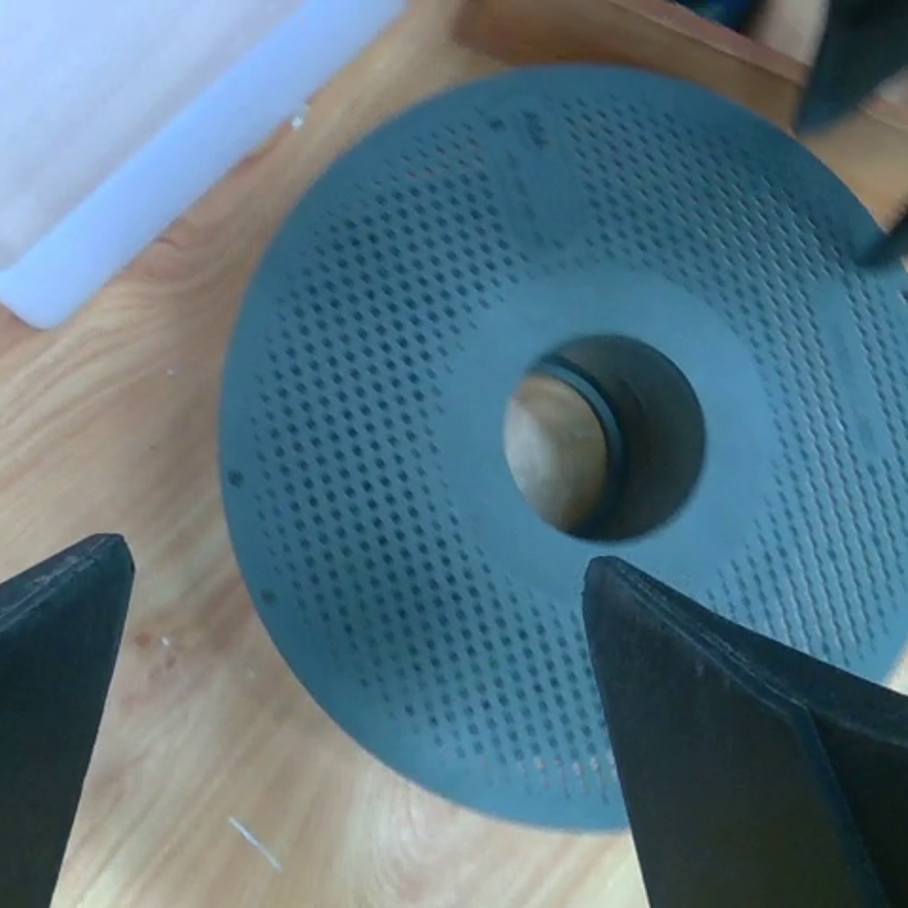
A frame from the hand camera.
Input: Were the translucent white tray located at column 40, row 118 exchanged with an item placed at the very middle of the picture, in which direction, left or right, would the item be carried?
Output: left
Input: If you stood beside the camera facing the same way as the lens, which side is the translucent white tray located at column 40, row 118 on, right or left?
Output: left
